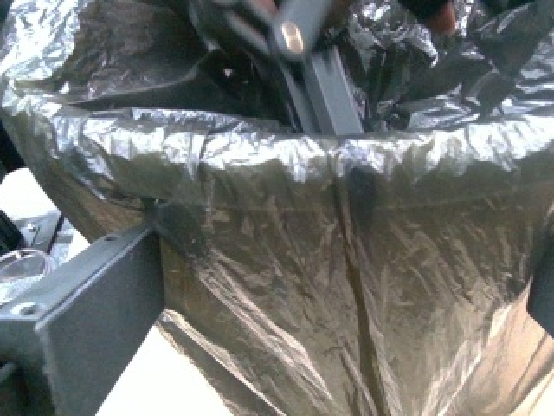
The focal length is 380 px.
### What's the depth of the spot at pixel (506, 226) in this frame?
7.1 cm

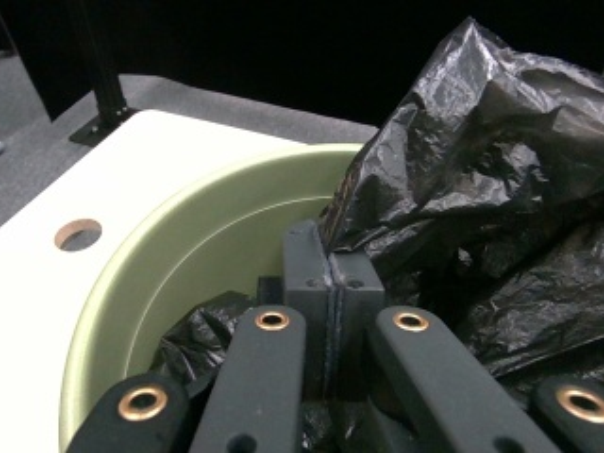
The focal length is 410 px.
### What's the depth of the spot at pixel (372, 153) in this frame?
10.5 cm

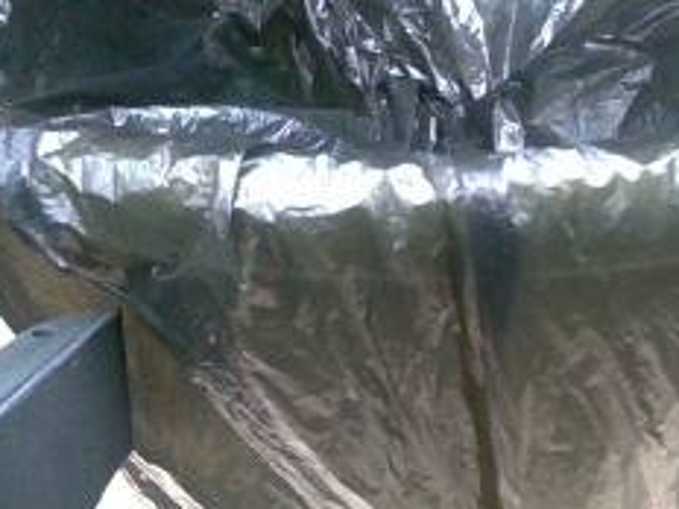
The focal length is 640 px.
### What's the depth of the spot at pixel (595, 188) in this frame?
6.5 cm

